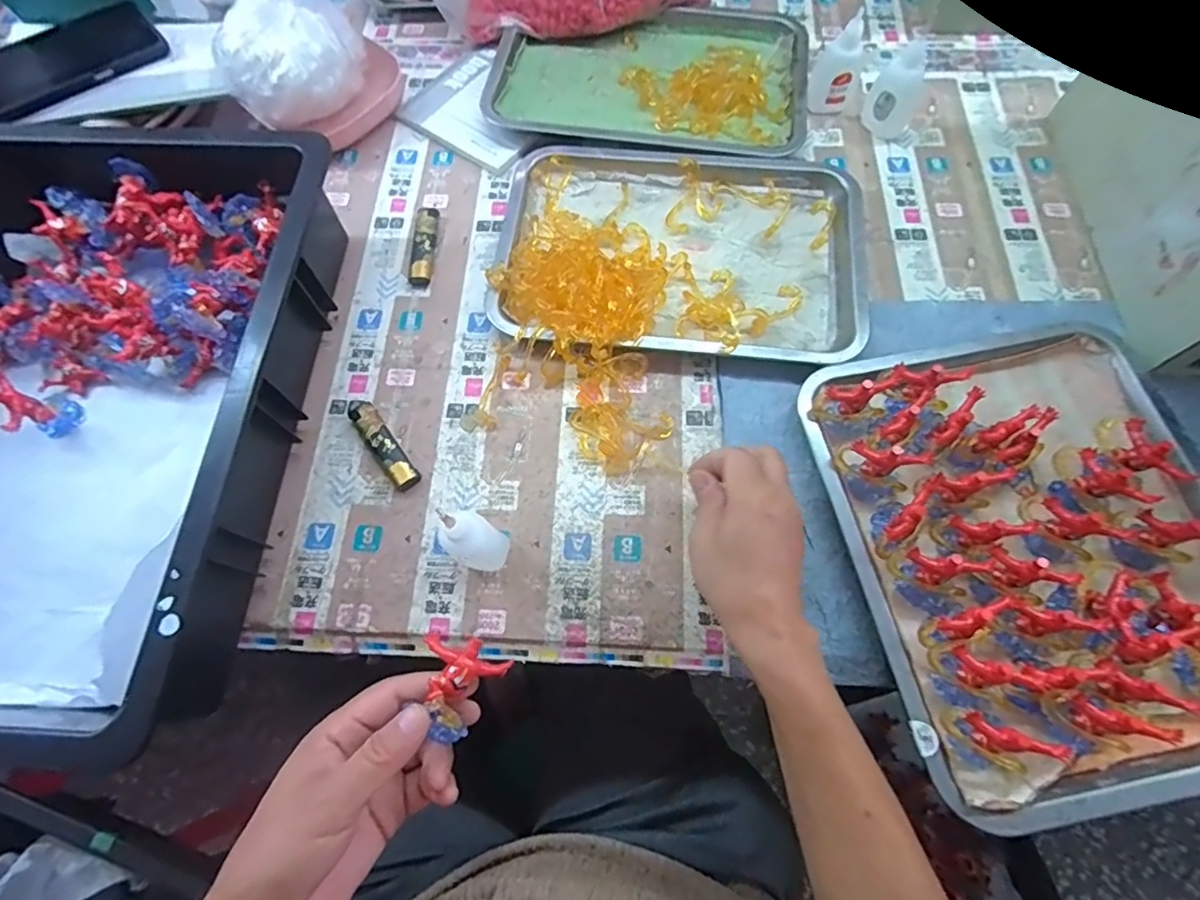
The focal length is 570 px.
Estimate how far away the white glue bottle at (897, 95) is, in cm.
52.2
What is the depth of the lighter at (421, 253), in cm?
50.9
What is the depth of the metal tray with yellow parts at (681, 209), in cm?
48.1
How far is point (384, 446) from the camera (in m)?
0.434
